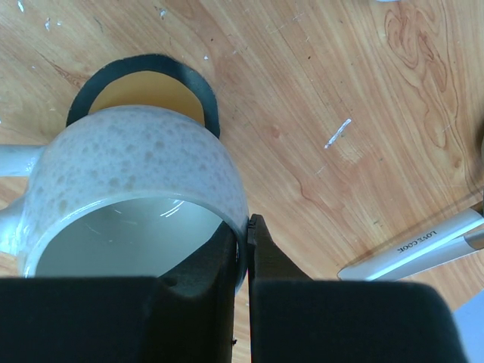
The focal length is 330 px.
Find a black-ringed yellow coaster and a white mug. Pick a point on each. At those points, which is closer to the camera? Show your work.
Black-ringed yellow coaster: at (147, 79), depth ≈ 16.9 cm
White mug: at (135, 189), depth ≈ 10.1 cm
Depths: 10.1 < 16.9
Answer: white mug
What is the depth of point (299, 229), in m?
0.264
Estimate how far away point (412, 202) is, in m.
0.293
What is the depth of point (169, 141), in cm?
11.9
